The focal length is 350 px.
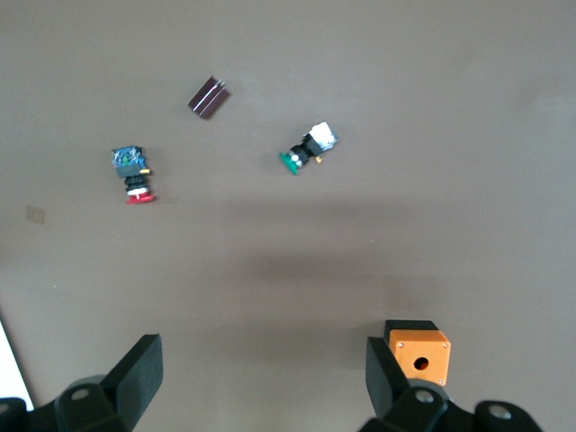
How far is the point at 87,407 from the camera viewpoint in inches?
3.94

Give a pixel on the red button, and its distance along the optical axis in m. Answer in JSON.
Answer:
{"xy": [133, 175], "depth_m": 0.488}

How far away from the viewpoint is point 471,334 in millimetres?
550

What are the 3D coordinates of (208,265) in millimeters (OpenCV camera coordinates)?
(-125, 73, 533)

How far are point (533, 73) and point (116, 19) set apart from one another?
569 mm

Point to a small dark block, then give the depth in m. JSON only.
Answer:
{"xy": [207, 97], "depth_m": 0.463}

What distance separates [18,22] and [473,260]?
0.726 m

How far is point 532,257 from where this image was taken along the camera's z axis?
1.717 feet

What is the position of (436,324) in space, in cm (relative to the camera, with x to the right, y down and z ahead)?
(23.2, 16.9, 54.8)

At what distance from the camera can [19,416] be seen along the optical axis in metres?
0.096

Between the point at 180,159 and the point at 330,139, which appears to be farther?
the point at 180,159

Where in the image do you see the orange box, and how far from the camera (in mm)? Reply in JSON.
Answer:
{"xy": [418, 351], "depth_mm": 498}

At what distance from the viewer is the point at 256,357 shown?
0.563m

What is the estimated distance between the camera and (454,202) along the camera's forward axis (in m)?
0.508

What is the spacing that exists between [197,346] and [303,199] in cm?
29.4

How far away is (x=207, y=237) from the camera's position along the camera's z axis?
0.524 m

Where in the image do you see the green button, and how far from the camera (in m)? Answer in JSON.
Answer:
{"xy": [308, 151], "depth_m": 0.476}

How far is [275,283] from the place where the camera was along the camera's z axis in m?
0.537

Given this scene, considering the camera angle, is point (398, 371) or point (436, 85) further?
point (436, 85)

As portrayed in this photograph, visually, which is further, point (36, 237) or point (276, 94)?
point (36, 237)

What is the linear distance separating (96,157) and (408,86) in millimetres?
454
